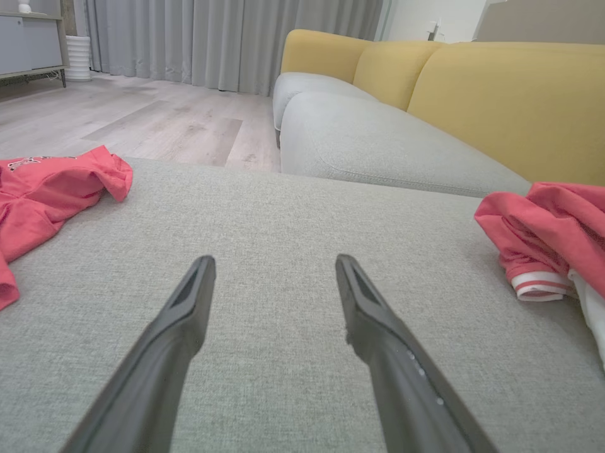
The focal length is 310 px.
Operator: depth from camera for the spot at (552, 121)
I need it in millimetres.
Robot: 816 millimetres.
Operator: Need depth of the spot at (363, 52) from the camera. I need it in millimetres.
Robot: 2488 millimetres.
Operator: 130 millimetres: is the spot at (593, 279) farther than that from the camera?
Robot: Yep.
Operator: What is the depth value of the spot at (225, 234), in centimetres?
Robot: 26.3 centimetres.
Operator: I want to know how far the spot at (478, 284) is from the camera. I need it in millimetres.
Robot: 266 millimetres.
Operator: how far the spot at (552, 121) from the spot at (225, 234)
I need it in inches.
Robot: 36.4 inches.
